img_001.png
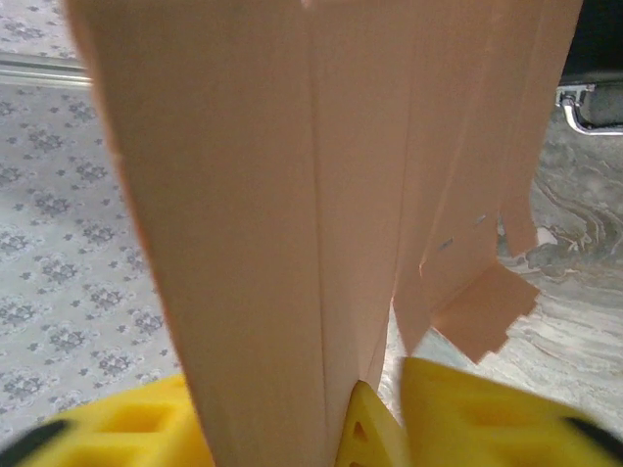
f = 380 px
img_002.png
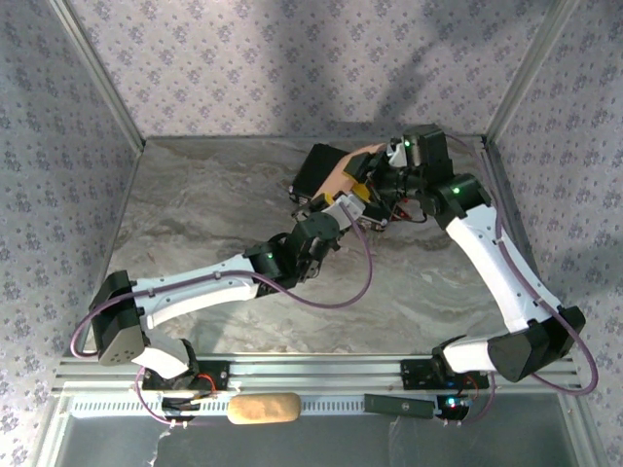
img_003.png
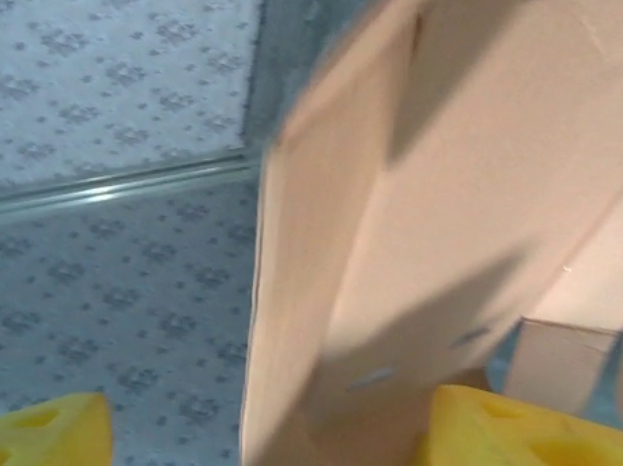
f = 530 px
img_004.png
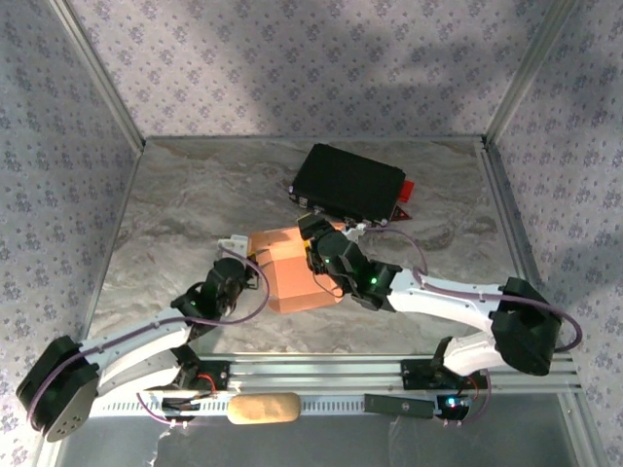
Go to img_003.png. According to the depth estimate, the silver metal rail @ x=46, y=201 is 75 cm from the camera.
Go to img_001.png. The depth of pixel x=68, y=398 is 62 cm.
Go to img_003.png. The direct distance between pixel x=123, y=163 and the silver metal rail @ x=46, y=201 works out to 12 cm.
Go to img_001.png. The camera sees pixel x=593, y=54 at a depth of 26 cm.
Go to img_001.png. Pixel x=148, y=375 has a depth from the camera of 69 cm.
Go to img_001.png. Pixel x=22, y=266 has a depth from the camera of 62 cm.
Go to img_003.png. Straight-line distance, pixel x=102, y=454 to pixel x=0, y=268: 72 cm.
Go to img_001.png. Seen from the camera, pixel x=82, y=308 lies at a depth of 65 cm.
